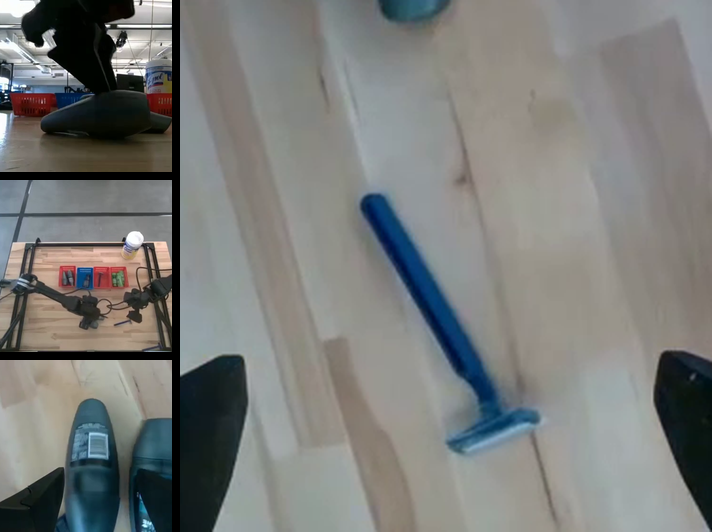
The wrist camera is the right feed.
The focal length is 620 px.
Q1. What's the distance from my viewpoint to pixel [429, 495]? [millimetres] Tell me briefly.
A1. Pixel [429, 495] appears at a camera distance of 270 mm.

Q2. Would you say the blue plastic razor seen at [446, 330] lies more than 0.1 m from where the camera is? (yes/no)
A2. yes

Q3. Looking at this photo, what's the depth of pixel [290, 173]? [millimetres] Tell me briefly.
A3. The z-distance from the camera to pixel [290, 173] is 279 mm.

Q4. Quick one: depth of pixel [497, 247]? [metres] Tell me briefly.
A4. The distance from the camera to pixel [497, 247] is 0.254 m.

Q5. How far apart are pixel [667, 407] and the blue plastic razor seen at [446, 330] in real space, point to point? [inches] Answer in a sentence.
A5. Taking depth into account, pixel [667, 407] and the blue plastic razor seen at [446, 330] are 6.0 in apart.

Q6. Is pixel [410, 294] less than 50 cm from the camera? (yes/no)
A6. yes

